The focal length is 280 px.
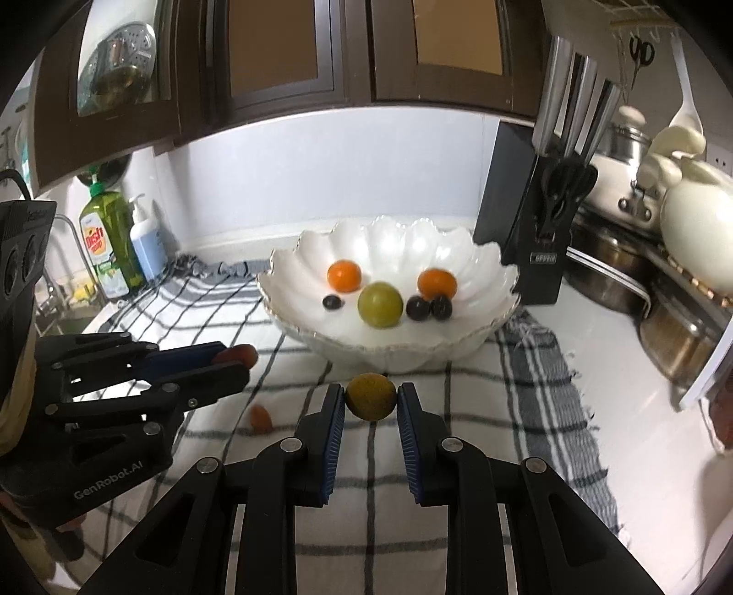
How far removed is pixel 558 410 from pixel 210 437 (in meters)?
0.312

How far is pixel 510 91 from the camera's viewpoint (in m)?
0.359

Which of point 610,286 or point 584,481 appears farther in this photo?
point 610,286

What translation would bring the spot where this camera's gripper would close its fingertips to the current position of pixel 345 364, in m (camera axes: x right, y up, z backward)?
(-0.025, -0.010, -0.135)

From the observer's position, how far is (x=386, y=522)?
150 millimetres

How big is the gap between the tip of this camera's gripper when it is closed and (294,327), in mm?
116

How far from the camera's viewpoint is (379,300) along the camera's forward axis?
284 millimetres

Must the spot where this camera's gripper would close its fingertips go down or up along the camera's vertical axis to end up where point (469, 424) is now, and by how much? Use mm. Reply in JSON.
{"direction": "down", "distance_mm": 54}

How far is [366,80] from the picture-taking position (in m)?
0.365

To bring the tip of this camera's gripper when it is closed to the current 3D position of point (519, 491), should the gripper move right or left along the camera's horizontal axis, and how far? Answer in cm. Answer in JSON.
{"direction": "right", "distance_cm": 4.1}

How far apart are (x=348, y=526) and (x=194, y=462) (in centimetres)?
13.9

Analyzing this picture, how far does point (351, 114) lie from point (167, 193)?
0.371 metres

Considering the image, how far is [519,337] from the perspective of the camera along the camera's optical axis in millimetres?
285

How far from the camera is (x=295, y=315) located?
301mm

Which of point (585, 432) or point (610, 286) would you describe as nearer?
point (585, 432)

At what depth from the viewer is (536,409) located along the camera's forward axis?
0.693 ft

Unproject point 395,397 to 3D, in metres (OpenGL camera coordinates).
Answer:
(0.011, -0.036, -0.119)

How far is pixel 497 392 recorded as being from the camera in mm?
233

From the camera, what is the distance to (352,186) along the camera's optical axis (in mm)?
428

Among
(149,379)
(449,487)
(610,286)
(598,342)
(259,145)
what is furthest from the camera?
(259,145)

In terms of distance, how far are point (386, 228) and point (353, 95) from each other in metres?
0.259

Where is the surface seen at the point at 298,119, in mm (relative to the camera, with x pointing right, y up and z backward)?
(-113, 305, -354)

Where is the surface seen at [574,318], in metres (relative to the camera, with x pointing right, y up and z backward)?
(0.274, -0.005, -0.309)

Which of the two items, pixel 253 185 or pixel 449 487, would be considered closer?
pixel 449 487

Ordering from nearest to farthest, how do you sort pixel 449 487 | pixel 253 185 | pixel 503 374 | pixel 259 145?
pixel 449 487, pixel 503 374, pixel 259 145, pixel 253 185

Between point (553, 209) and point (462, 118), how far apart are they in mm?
224

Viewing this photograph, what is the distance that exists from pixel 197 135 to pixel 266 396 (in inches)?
18.63
